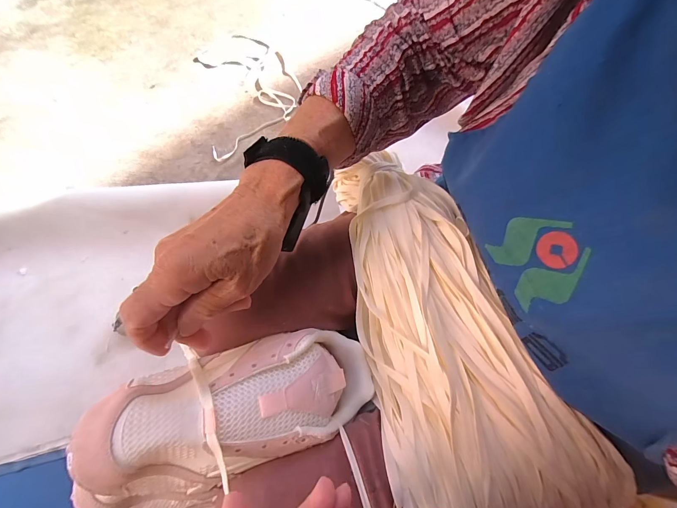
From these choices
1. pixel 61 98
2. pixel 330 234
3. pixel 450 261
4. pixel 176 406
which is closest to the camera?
pixel 176 406

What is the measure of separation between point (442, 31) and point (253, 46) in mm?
1144

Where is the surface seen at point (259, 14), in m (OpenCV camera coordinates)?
(-0.311, -0.936, 1.262)

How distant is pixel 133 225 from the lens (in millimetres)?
748

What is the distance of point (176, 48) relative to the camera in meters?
1.140

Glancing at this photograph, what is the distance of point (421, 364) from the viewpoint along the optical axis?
0.920 feet

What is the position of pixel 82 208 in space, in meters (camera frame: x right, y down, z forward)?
(-0.570, -0.101, 0.722)

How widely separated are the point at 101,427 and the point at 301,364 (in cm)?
14.0

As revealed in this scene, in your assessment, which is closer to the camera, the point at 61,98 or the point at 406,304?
the point at 406,304

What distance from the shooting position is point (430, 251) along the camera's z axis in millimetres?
300

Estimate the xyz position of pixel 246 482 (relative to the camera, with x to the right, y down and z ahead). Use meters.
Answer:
(-0.073, 0.182, 0.258)

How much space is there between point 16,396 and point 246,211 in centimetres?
72.5

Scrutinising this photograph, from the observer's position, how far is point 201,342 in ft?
0.796

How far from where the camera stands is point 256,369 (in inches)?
10.05

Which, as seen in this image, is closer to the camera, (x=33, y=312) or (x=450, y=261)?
(x=450, y=261)

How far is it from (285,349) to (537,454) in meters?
0.207

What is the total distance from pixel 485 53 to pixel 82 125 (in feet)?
4.034

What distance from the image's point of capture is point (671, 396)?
0.596ft

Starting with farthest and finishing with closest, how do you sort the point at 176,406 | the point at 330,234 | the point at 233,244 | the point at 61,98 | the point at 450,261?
the point at 61,98 > the point at 330,234 > the point at 450,261 > the point at 176,406 > the point at 233,244

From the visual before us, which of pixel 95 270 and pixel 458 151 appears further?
pixel 95 270

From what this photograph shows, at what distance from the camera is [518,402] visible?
256mm

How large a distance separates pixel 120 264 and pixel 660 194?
34.19 inches

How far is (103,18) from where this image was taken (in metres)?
1.202
